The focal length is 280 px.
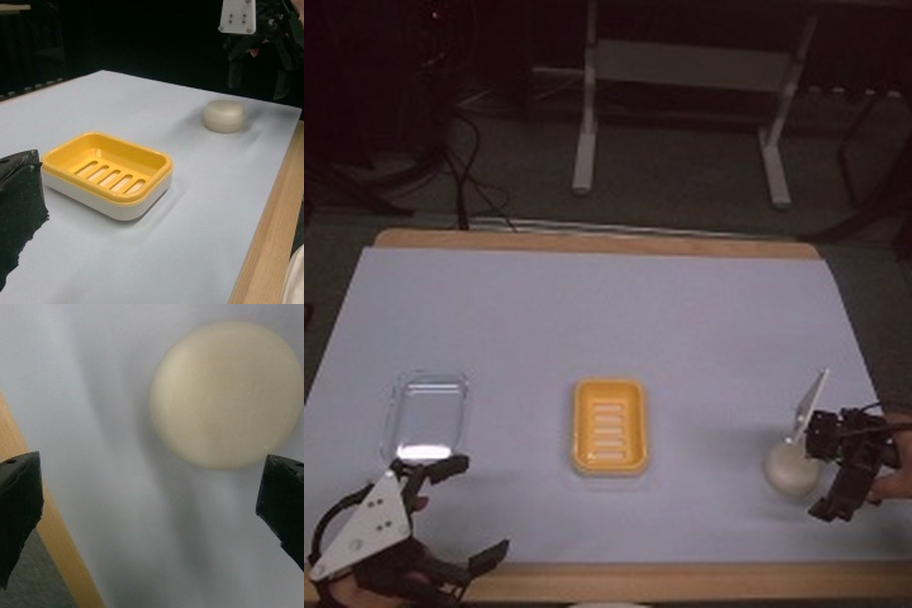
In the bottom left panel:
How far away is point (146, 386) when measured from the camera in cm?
15.3

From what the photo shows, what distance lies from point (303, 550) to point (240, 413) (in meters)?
0.060

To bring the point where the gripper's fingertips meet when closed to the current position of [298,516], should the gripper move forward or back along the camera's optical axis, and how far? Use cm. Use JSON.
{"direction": "back", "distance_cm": 3.2}

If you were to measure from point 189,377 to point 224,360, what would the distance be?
0.015 m

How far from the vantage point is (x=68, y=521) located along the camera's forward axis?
17.6cm

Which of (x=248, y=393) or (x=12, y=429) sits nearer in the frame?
(x=248, y=393)

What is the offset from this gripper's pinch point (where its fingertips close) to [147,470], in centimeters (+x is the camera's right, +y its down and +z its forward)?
(0.0, 0.2, 5.5)

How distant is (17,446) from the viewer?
178mm

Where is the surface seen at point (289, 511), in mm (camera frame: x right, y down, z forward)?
(39, 16, 84)

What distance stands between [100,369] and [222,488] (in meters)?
0.100

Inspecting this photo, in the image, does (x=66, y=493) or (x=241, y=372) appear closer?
(x=241, y=372)

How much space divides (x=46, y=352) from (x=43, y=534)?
128 millimetres

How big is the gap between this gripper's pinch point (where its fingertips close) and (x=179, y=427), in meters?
0.026

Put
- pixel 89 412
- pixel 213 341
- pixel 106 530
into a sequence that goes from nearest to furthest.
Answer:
1. pixel 213 341
2. pixel 89 412
3. pixel 106 530

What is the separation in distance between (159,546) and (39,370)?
0.432ft

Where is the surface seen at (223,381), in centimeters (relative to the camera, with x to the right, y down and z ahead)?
(2.9, -3.1, 11.7)

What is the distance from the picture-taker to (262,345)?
11.5cm

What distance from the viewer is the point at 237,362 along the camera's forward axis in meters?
0.116

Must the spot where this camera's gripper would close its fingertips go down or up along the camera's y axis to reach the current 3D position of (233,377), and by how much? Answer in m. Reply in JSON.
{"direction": "up", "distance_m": 0.038}

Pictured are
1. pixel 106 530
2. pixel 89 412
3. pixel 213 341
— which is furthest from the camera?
pixel 106 530

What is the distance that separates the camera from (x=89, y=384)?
0.496 ft

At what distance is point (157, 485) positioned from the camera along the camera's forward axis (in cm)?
17.1

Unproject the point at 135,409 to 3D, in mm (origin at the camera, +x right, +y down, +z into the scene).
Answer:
(-9, -26, 156)

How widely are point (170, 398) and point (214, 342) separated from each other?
28mm

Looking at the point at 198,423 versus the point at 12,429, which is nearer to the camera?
the point at 198,423

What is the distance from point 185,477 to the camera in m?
0.169

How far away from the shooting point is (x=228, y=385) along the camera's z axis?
0.117 m
